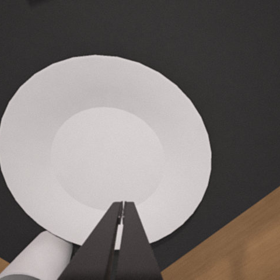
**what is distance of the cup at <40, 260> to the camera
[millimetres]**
~242 millimetres

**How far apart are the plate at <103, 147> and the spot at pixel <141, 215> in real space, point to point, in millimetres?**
~114 millimetres

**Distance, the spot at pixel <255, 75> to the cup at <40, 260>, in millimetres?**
~346 millimetres

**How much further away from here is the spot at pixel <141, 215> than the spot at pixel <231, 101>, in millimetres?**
~48 millimetres

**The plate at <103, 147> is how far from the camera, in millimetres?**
~244 millimetres

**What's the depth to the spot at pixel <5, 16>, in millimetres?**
~205 millimetres

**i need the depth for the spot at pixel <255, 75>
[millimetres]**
~211 millimetres

